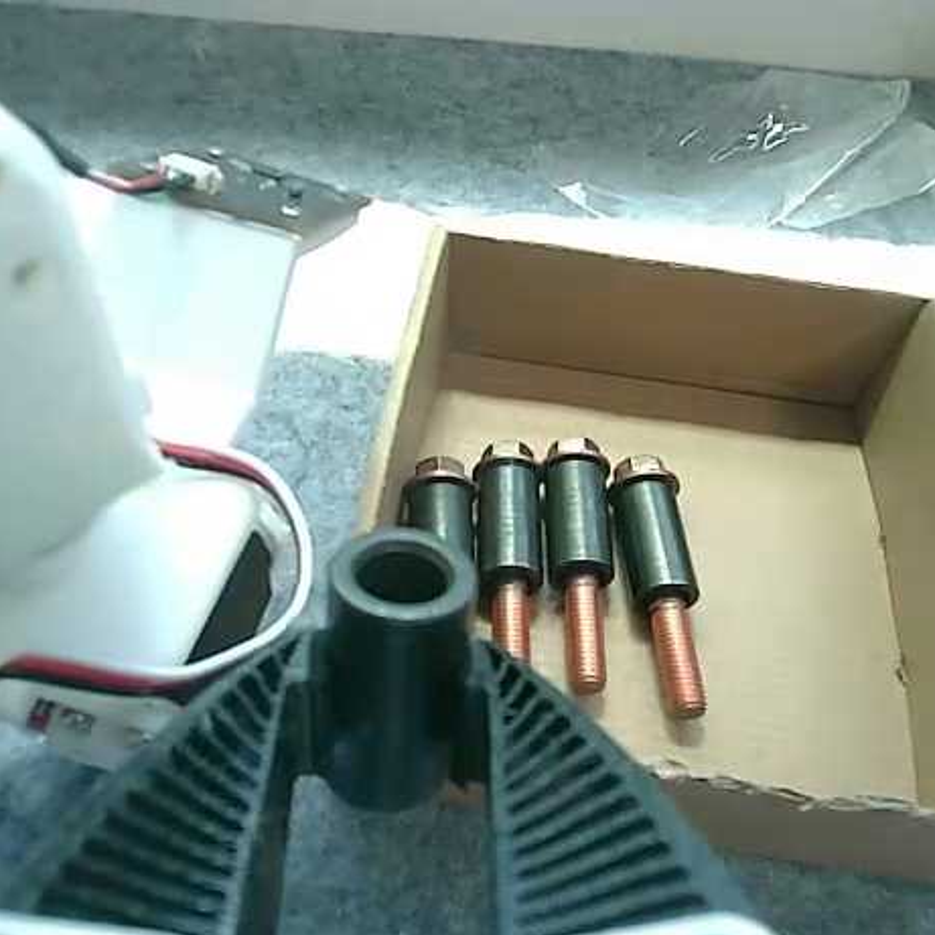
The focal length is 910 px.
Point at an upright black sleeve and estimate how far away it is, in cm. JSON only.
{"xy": [400, 658], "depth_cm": 10.6}
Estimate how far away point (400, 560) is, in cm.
11.5
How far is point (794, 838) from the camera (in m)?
0.200
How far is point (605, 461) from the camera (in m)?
0.264
